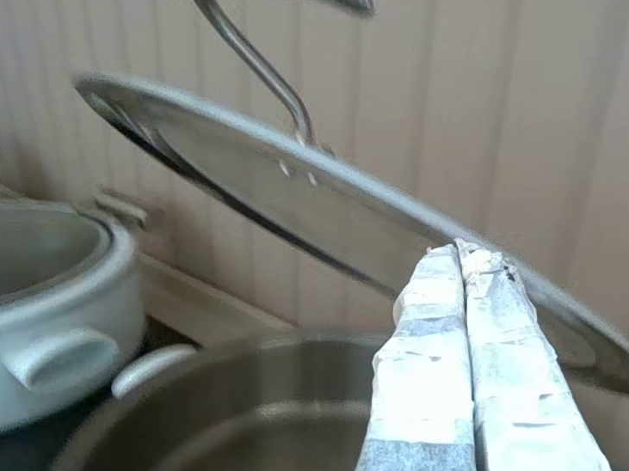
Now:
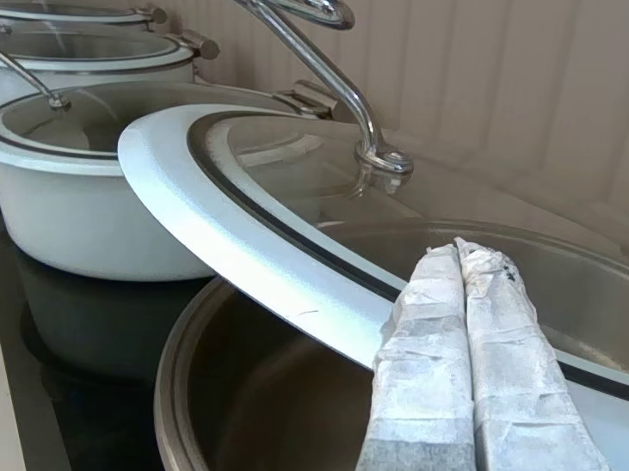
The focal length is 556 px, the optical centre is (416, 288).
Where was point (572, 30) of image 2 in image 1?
[353, 150]
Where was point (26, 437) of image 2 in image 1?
out of view
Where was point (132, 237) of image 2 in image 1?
out of view
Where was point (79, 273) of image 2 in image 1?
out of view
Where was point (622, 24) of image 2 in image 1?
[392, 148]
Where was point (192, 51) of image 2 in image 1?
out of view
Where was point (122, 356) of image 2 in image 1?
out of view
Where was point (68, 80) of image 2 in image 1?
out of view
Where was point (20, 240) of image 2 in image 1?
out of view
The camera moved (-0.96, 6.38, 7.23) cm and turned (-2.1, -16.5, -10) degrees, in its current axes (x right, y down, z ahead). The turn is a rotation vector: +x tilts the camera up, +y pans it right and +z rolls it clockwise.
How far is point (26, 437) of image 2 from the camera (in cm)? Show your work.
Same point in image 1: out of view, so can't triangulate
Depth by eye ≈ 33.3 cm
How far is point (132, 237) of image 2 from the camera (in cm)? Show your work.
Same point in image 1: out of view, so can't triangulate
Depth by eye ≈ 47.4 cm
